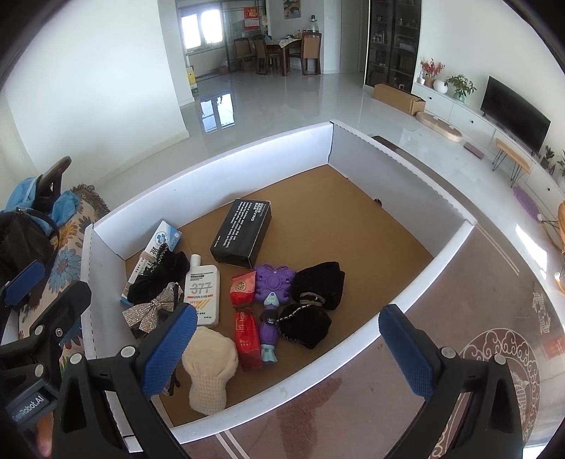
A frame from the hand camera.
What's the distance to pixel <391, 325> from the camera position?
(a) 0.8 inches
(b) 2.1 inches
(c) 3.4 inches
(d) 1.3 inches
(c)
What's the camera depth reading for pixel <428, 274>?
(a) 15.0 inches
(b) 7.1 inches
(b)
Which is farther out, the black box at <242, 233> or the white-walled tray at <357, 152>?
(a) the white-walled tray
(b) the black box
(a)
From the camera, how far is the cream cloth at <209, 371>?
(a) 7.4 inches
(b) 12.9 inches
(a)
Tell me how far into the scene the sunscreen bottle at <202, 290> sits, measured from the camera.
(a) 5.4 inches
(b) 10.3 inches
(b)
need distance the black box at <242, 233> to the sunscreen bottle at <202, 290>
(a) 3.7 inches
(b) 1.8 inches
(c) 2.6 inches
(d) 1.2 inches
(a)
